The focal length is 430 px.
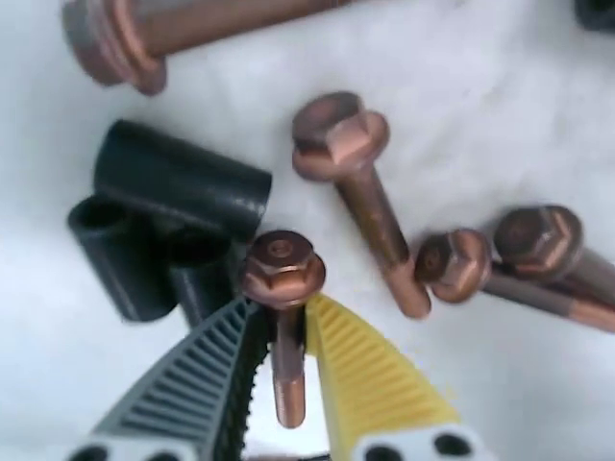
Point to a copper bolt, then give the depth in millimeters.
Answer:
(282,273), 100 millimeters

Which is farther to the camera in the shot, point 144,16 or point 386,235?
point 386,235

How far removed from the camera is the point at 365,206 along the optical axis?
10.6cm

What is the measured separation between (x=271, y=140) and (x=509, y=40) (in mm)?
53

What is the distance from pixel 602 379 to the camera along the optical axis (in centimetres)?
15.8

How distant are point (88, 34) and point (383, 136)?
0.059m

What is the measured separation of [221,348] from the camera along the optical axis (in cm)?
10.0

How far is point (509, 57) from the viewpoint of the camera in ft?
0.286

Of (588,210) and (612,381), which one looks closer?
(588,210)

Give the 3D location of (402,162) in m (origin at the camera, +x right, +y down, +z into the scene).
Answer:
(0.022, -0.017, 0.104)

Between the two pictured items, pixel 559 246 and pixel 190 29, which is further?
pixel 559 246

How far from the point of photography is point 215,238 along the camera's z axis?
11.7 centimetres

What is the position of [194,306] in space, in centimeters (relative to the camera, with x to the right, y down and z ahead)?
(-3.1, 2.0, 11.7)

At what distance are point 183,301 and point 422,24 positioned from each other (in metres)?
0.089

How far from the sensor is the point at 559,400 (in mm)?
168

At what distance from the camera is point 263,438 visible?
205 mm

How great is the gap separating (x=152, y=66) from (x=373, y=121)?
4.5 centimetres

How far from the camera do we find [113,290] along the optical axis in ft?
0.378
